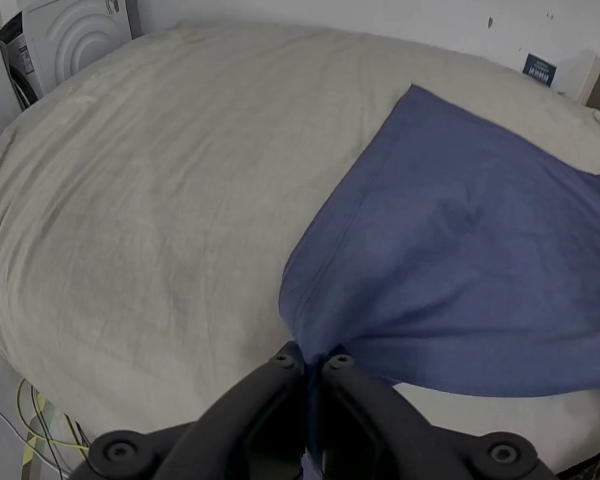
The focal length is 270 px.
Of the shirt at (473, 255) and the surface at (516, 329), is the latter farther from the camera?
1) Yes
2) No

2

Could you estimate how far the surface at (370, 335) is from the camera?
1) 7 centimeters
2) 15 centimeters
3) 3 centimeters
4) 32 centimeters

2

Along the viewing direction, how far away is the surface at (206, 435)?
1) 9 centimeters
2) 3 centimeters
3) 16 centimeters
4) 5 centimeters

4

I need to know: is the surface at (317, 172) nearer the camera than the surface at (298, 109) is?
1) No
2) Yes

2

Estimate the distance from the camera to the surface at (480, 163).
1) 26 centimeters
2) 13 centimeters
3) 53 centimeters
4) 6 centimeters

1

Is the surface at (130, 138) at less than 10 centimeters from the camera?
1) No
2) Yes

1

